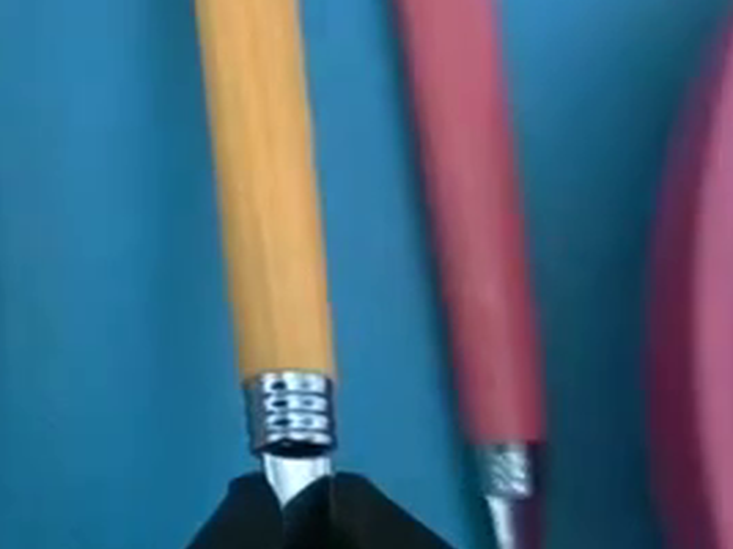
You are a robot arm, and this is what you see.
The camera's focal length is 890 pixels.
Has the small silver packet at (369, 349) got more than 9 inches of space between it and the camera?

There isn't a small silver packet in this view.

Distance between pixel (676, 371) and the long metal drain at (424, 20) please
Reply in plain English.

This image doesn't seem to have a long metal drain in it.

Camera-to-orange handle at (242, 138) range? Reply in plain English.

The distance from the camera to the orange handle at (242, 138) is 4.5 inches.

